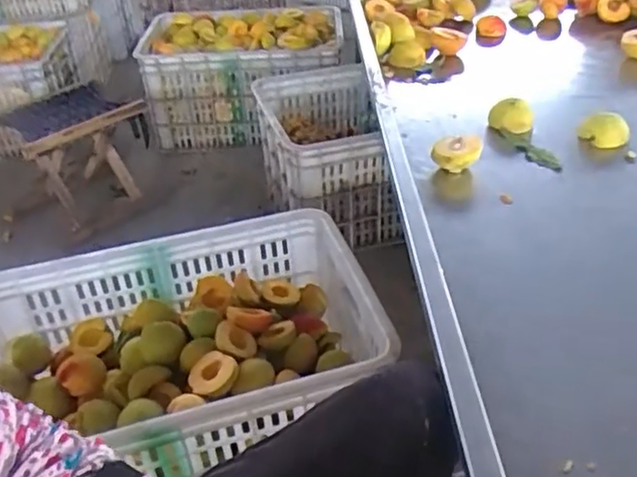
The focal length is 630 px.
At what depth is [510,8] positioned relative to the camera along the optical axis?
51.69 inches

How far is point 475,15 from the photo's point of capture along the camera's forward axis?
52.00 inches

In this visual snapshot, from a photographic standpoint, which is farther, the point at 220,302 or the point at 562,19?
the point at 562,19

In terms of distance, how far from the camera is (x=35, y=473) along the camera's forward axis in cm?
33.8

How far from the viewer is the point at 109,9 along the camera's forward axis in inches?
94.31

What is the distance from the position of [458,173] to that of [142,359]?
50.8cm

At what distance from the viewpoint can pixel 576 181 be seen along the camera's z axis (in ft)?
2.65

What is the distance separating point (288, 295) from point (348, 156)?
13.42 inches

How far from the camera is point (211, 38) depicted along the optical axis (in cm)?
174.6

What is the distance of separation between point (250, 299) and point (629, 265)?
523 mm

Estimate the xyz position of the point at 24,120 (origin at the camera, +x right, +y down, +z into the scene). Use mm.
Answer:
(-618, -248, 1326)

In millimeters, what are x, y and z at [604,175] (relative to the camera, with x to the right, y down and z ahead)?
(366, -81, 821)

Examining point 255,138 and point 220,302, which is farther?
point 255,138

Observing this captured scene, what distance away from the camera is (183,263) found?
96.1 centimetres

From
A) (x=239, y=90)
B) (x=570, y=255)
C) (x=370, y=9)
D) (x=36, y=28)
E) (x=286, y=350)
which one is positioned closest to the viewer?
(x=570, y=255)

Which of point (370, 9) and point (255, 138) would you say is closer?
point (370, 9)

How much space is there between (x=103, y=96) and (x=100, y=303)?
743 mm

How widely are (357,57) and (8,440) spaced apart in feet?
4.41

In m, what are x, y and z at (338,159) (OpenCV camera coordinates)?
(0.038, -0.149, 1.202)

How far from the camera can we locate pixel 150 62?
1.58 meters

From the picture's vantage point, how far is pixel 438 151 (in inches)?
32.65

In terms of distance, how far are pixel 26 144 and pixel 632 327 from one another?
1148 mm

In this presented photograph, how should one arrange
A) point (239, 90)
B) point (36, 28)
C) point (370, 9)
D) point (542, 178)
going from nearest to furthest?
point (542, 178) < point (370, 9) < point (239, 90) < point (36, 28)
